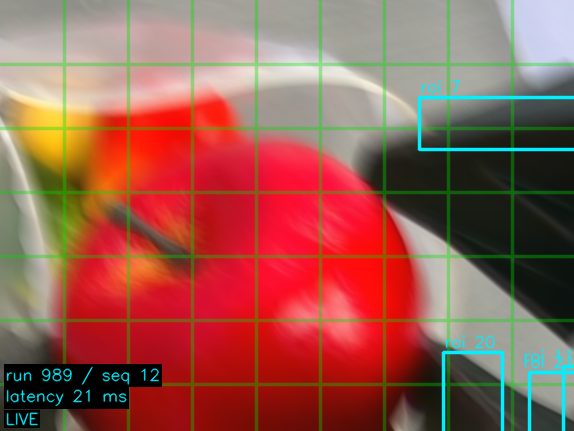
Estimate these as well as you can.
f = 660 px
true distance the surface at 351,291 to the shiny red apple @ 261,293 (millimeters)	16
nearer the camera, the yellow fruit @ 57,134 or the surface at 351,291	surface at 351,291
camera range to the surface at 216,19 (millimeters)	457
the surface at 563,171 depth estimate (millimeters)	149
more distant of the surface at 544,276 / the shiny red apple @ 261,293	surface at 544,276
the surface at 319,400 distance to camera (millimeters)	111
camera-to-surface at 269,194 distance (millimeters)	122
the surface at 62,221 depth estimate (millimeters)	292
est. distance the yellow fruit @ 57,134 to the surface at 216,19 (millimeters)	179
